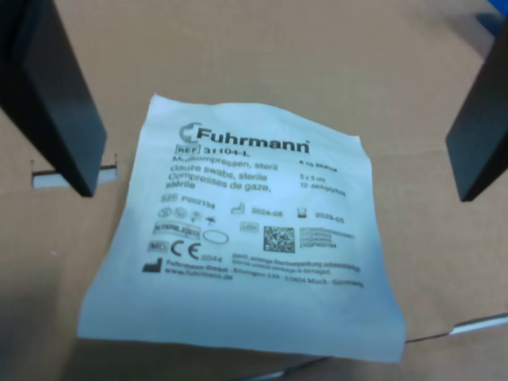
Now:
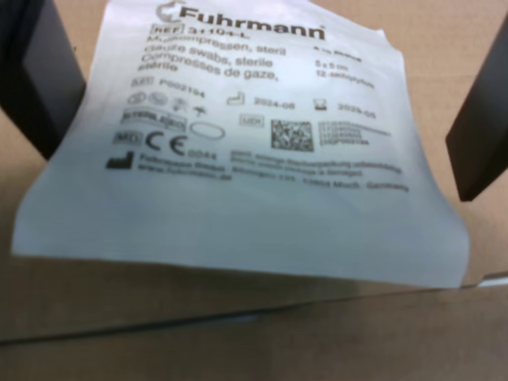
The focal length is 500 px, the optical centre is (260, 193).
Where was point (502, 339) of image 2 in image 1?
[471, 375]
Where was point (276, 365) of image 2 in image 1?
out of view
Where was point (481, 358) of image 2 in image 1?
out of view
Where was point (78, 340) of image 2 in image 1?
out of view
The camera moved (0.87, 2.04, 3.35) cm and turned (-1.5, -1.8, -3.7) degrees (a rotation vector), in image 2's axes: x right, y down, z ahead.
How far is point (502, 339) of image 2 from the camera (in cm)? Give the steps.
Same point in image 1: (471, 375)
Lens distortion: small
With the camera's turn undone = (471, 375) rotated by (1.5, 1.8, 3.7) degrees = (476, 376)
Parallax in y = 376 - 339 = 37 px
Pixels from centre = 376 - 193 = 183 px
Depth = (focal length * move down - pixels from centre * move ahead) / parallax = (500 * 2.04 - 183 * 3.35) / 37 = (1020 - 613.05) / 37 = 406.95 / 37 = 11.0 cm
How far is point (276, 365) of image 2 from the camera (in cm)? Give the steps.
Same point in image 1: out of view, so can't triangulate
Estimated depth ~ 9.8 cm
